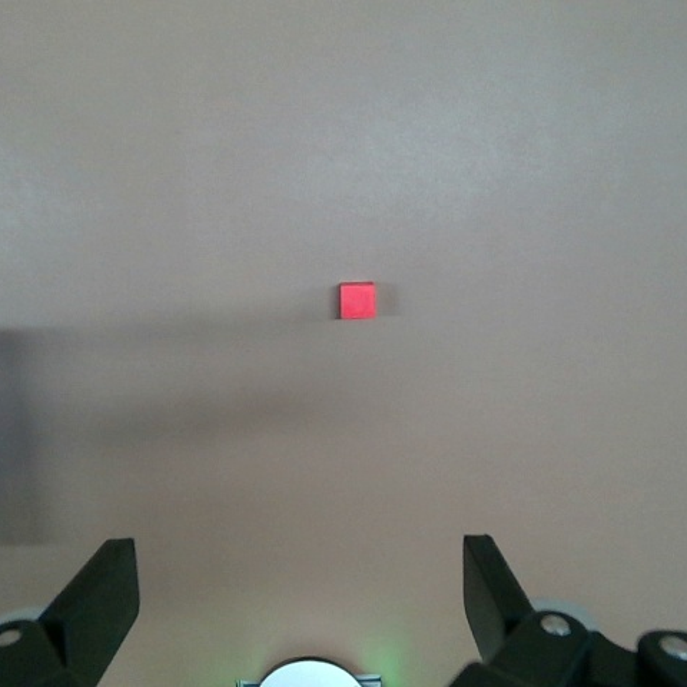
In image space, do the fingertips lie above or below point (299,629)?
The fingertips appear above point (299,629) in the picture.
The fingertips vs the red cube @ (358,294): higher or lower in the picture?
The fingertips are lower in the picture.
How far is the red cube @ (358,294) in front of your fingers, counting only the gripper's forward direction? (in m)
0.418 m more.
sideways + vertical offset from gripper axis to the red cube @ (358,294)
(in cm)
Go 3.6 cm right and 6.5 cm up.
